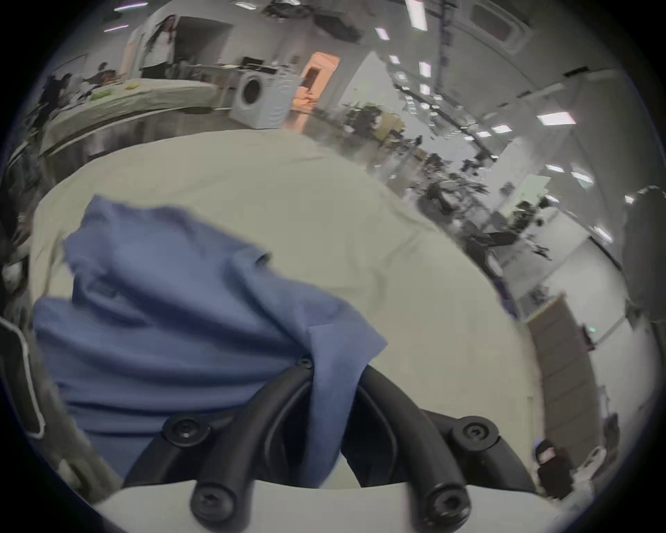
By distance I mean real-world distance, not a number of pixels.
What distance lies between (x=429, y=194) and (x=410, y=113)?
390.2 centimetres

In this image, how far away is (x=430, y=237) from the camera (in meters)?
0.699

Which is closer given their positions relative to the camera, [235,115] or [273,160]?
[273,160]

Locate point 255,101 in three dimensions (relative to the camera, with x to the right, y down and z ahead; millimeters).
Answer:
(-939, -2006, 1701)

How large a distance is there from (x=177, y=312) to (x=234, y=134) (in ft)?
2.372

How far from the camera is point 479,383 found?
31.9 cm

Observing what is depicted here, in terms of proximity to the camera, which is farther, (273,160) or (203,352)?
(273,160)

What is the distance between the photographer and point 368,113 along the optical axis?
16.078ft

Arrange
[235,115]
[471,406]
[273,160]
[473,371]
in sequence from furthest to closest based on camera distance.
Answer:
[235,115], [273,160], [473,371], [471,406]

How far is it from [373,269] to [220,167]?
43.1 cm

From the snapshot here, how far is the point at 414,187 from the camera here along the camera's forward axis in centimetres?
365.8

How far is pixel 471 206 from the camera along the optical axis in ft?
10.637

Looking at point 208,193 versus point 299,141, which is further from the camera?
point 299,141

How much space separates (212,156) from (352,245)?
440 millimetres

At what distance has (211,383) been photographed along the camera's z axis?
0.418 feet

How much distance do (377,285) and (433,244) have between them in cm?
44.5

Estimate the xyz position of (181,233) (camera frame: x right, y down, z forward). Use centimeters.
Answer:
(-18.7, -4.2, 19.5)

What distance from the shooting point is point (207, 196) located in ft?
1.017

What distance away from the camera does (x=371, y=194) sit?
26.80 inches

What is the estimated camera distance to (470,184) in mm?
3066

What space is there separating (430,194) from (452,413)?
409.9cm

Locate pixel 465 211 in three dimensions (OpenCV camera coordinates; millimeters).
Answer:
(2732, -1161, 3370)

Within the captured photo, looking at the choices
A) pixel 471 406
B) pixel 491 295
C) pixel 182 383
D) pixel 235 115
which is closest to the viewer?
pixel 182 383
